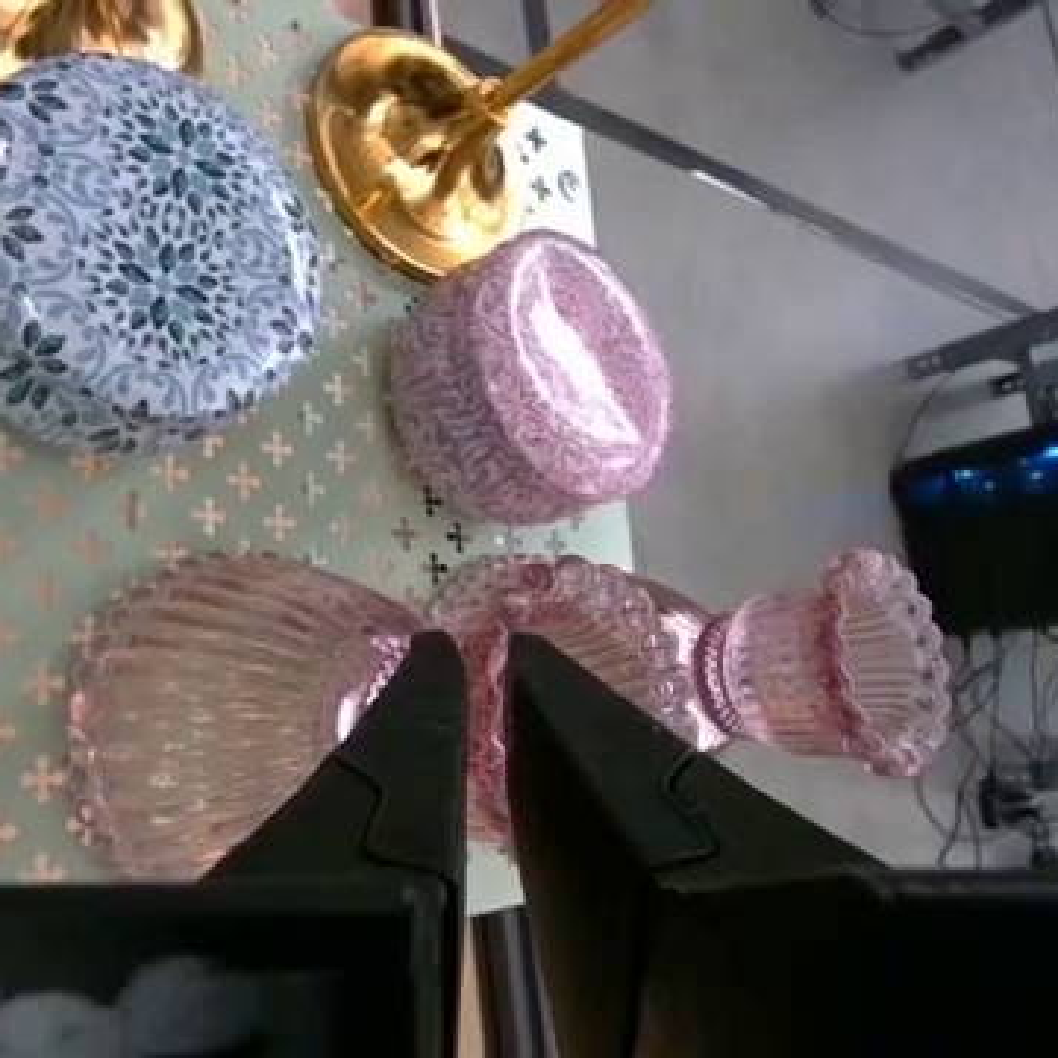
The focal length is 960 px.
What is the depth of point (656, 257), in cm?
205.2
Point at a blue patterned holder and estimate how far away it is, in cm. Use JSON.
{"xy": [124, 251], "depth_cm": 14.7}
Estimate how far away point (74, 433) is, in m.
0.16
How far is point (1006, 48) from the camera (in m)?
3.79
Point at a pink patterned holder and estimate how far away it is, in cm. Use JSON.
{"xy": [536, 371], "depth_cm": 19.5}
